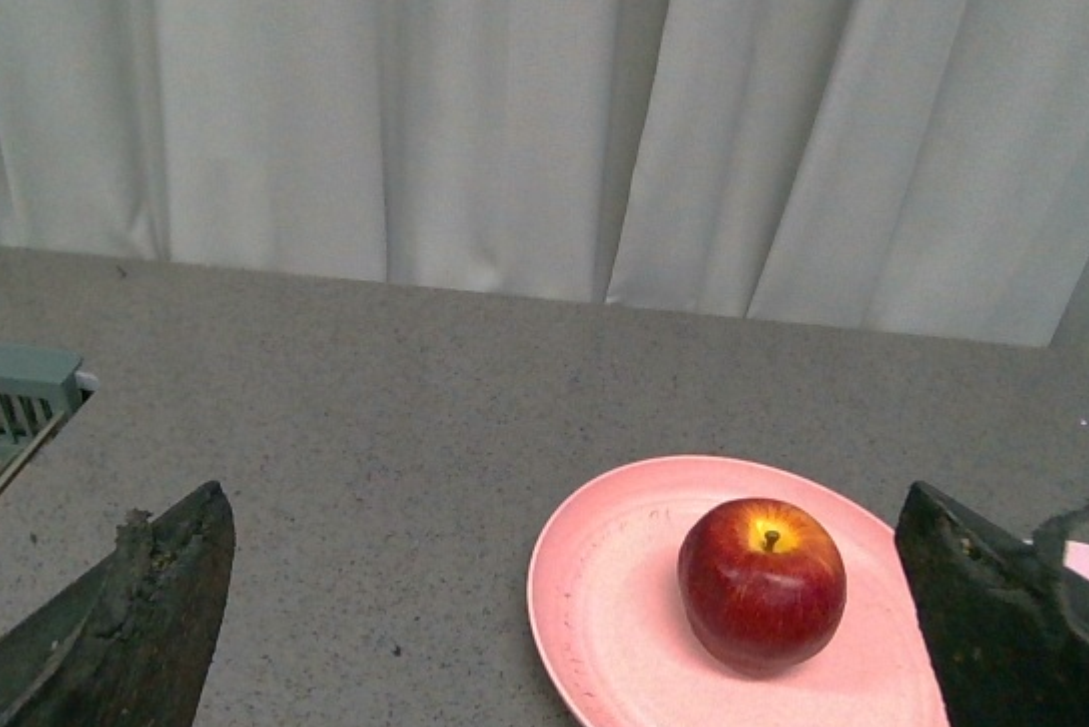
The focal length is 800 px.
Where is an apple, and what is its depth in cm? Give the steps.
Location: (761, 569)
Edge pixels: (729, 502), (794, 664)
Size in pixels = √((794 - 729)² + (664 - 502)²) = 175 px
Actual size ≈ 8.0 cm
Distance from the camera = focal length × actual size / size in pixels = 800 × 8.0 / 175 = 36.6 cm
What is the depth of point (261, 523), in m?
0.481
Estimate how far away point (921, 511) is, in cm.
9.4
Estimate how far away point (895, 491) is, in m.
0.533
